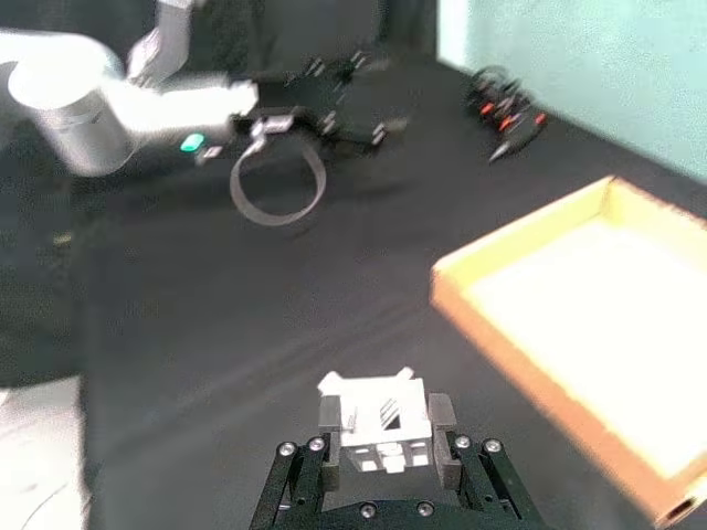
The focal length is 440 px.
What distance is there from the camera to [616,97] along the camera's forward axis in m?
0.771

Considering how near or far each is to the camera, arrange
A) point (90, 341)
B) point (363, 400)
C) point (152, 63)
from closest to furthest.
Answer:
point (363, 400), point (152, 63), point (90, 341)

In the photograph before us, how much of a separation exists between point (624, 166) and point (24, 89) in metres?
0.556

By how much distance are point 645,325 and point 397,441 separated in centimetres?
26.7

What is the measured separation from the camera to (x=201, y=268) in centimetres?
39.6

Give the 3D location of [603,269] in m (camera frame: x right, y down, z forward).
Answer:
(0.211, 0.003, 0.363)

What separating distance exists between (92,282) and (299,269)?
19.1 cm

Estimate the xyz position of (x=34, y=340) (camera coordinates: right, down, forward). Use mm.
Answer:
(-782, 184, 1060)

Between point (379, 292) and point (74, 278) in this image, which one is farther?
point (74, 278)

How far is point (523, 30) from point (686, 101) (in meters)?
0.361

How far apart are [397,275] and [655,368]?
0.198 m

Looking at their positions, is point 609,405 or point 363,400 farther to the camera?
point 609,405

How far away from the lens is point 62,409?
109.4 centimetres

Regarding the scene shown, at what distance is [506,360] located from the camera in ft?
0.963

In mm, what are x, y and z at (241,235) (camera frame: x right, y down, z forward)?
(-109, -30, 427)

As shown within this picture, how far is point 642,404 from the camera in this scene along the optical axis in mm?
278

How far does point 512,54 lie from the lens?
3.097 feet

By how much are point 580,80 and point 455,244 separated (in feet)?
2.090

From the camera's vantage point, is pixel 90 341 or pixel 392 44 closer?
pixel 90 341

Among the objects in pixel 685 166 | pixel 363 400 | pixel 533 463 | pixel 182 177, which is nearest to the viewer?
pixel 363 400

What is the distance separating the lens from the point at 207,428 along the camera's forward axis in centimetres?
28.7

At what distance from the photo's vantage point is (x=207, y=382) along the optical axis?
0.312 metres

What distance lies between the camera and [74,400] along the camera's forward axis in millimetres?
1108
